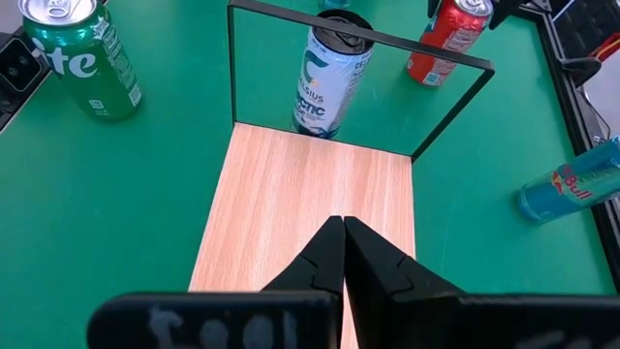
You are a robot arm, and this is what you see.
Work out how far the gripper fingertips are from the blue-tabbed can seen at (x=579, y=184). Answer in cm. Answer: The Euclidean distance from the gripper fingertips to the blue-tabbed can seen at (x=579, y=184) is 35 centimeters.
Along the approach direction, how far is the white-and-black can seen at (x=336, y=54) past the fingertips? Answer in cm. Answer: The fingertips would draw even with the white-and-black can seen at (x=336, y=54) after a forward move of 17 centimeters.
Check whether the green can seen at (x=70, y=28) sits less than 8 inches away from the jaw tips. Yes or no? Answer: no
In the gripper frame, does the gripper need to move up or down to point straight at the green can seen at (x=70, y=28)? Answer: In gripper coordinates, pointing straight at the green can seen at (x=70, y=28) requires the gripper to move up.
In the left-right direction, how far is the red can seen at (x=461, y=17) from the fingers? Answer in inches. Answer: The horizontal offset in the image from the tool tip to the red can seen at (x=461, y=17) is 7 inches right.
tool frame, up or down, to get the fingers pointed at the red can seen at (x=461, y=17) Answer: In gripper coordinates, pointing straight at the red can seen at (x=461, y=17) requires the gripper to move up.
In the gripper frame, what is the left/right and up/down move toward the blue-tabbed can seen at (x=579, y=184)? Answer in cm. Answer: The in-plane displacement from the gripper axis to the blue-tabbed can seen at (x=579, y=184) amounts to 27 centimeters right and 7 centimeters down.
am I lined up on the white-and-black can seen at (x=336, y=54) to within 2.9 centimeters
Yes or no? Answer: no
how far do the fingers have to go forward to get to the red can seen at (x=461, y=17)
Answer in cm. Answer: Along the gripper's pointing direction, the red can seen at (x=461, y=17) lies ahead of the fingertips by 34 centimeters.
